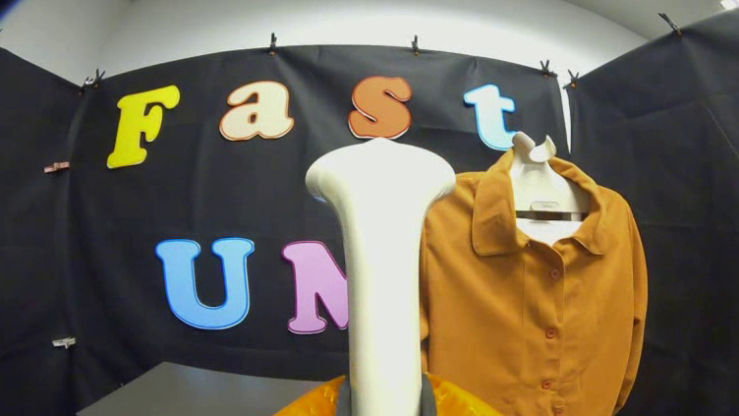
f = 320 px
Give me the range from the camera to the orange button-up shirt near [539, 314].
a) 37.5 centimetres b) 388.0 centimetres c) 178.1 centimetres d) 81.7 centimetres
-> a)
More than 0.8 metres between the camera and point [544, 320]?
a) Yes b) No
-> b)
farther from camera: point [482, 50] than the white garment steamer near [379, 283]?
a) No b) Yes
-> b)
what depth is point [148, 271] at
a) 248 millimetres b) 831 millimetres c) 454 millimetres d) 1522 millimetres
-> b)
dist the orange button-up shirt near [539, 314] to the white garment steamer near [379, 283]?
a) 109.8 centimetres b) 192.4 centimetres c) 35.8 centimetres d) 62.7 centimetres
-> c)
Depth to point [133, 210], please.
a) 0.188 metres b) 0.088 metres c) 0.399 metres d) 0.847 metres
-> d)
